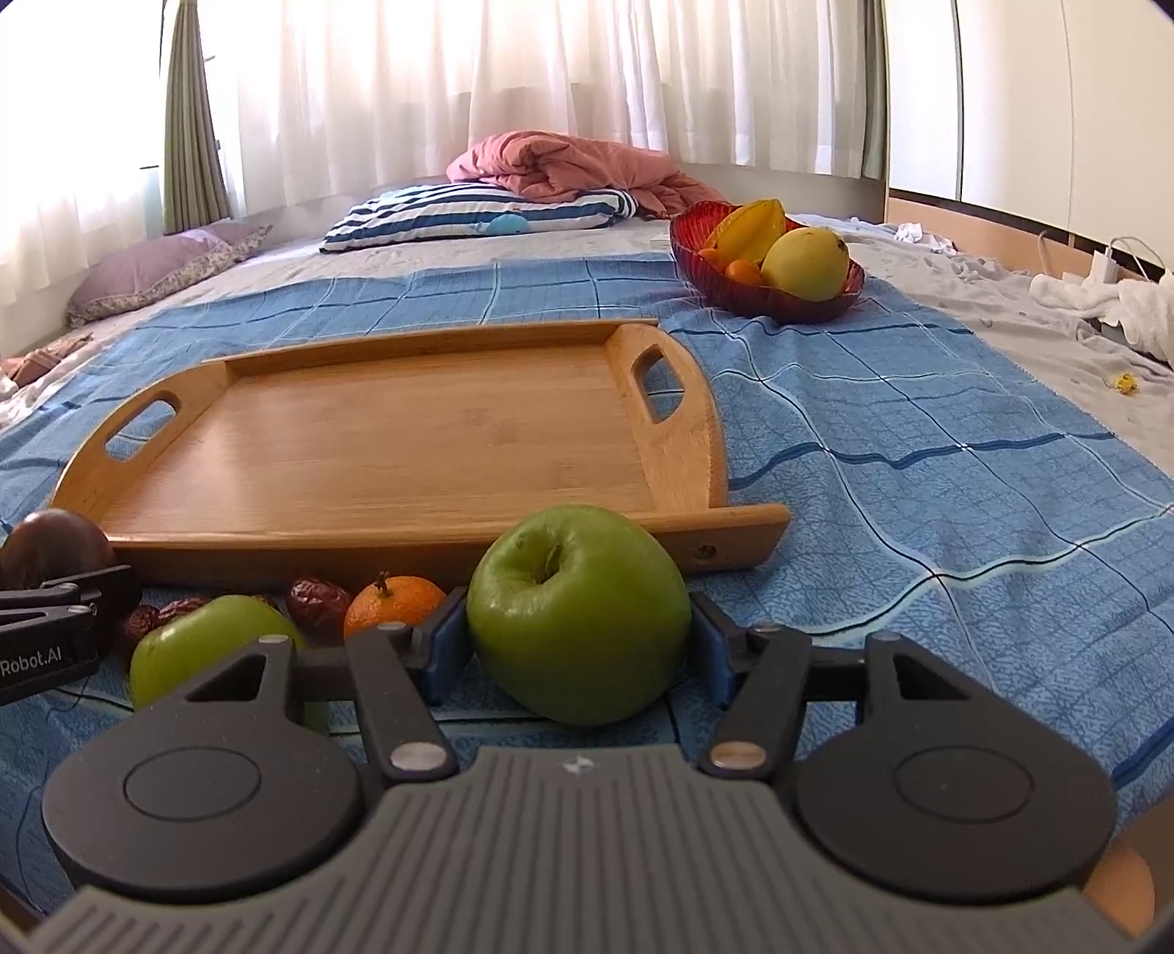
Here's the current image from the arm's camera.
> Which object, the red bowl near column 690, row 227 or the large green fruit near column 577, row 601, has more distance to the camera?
red bowl
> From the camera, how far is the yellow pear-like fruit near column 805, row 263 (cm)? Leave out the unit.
46.0
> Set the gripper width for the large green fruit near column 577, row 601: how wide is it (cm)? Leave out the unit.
5.2
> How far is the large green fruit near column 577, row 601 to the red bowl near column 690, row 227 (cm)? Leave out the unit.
56.0
